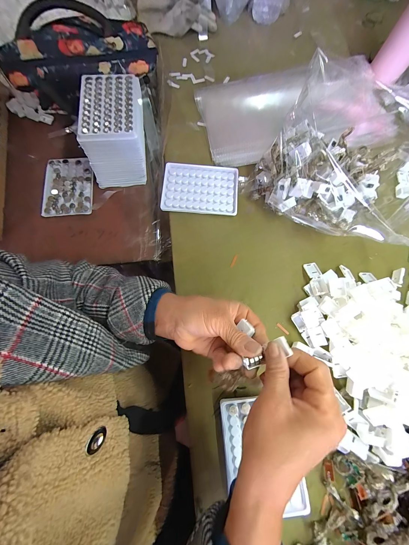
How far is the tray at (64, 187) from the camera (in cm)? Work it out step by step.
Edges: (67, 158), (67, 216)
Actual size ≈ 11.3 cm
Size in pixels = 216 - 158 = 58 px
Focal length ≈ 220 px
Distance = focal length × actual size / size in pixels = 220 × 11.3 / 58 = 42.9 cm
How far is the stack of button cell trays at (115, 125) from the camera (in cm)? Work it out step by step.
Edges: (106, 74), (114, 187)
Actual size ≈ 20.5 cm
Size in pixels = √((114 - 106)² + (187 - 74)²) = 113 px
Distance = focal length × actual size / size in pixels = 220 × 20.5 / 113 = 39.9 cm
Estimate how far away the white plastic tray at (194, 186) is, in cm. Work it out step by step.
Edges: (162, 186), (238, 191)
Actual size ≈ 13.3 cm
Size in pixels = √((238 - 162)² + (191 - 186)²) = 76 px
Distance = focal length × actual size / size in pixels = 220 × 13.3 / 76 = 38.5 cm
